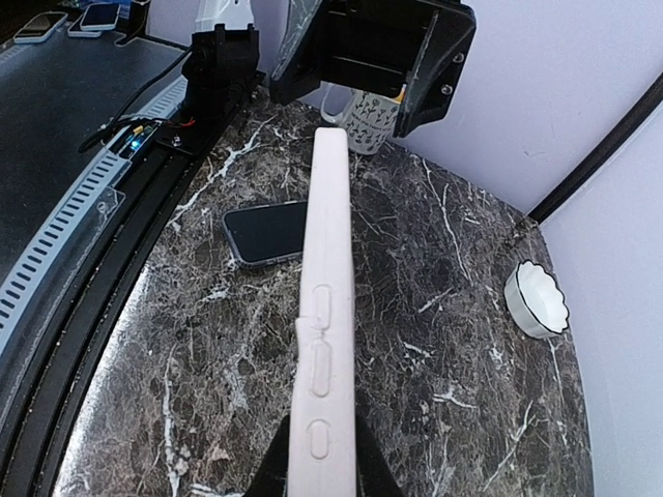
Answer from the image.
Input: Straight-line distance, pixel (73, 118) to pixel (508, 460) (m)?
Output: 0.733
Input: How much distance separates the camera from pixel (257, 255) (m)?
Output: 0.378
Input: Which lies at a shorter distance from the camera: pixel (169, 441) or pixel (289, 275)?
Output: pixel (169, 441)
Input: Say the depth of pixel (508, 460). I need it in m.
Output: 0.348
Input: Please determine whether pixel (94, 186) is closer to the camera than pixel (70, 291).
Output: no
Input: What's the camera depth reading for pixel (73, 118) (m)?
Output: 0.388
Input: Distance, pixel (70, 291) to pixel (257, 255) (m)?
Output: 0.199
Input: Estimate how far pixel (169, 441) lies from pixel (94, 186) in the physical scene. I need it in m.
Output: 0.287
